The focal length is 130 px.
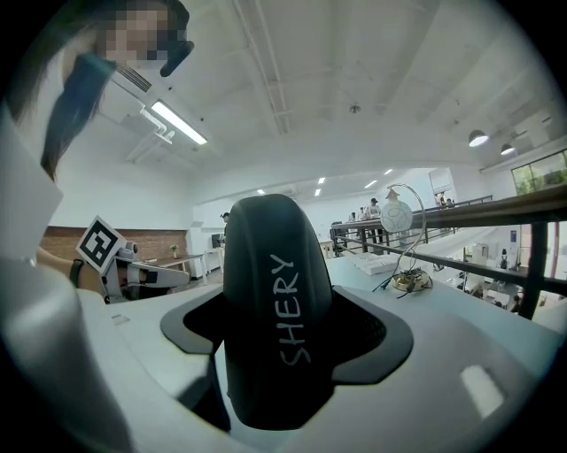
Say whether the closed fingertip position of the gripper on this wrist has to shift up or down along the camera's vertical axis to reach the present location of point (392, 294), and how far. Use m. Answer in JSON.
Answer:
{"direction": "down", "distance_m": 0.203}

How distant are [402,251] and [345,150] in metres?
2.748

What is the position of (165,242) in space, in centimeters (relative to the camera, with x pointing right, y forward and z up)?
(-265.9, 238.7, -47.7)

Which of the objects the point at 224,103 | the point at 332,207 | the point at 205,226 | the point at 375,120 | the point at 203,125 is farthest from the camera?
the point at 332,207

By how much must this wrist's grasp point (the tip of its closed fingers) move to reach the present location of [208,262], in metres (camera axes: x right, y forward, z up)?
(-2.279, 3.530, -1.181)

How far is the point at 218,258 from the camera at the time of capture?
407.9 cm

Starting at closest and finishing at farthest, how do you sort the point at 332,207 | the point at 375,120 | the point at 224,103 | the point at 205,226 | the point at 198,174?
the point at 224,103, the point at 375,120, the point at 198,174, the point at 205,226, the point at 332,207

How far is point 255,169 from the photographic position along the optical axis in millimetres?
2948

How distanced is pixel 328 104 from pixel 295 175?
5.541 feet

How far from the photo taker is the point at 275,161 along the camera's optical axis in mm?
2882

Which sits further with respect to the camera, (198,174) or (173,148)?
(198,174)

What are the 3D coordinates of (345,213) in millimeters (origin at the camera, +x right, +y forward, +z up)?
(2568, 5283, 331)

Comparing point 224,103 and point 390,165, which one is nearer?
point 224,103

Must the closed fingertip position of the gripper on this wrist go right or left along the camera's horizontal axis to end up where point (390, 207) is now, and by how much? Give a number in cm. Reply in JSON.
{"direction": "right", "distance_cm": 42.9}

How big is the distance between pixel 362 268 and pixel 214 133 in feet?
11.107

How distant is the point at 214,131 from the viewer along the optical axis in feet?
7.706

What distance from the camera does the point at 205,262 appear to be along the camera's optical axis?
11.471ft

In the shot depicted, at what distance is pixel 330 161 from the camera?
8.973 ft

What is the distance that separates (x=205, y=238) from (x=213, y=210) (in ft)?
3.210

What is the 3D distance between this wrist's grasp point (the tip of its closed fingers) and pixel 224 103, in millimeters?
2910

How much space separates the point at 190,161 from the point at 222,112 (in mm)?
1641

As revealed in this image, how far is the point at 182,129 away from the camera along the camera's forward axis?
1538 mm

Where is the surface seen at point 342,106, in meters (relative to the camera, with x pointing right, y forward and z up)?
(1.242, 2.202, 2.466)

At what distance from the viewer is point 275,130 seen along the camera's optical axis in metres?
2.678

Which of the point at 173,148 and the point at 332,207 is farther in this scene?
the point at 332,207

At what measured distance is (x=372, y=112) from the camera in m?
2.313

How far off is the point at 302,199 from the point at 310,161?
2.708 metres
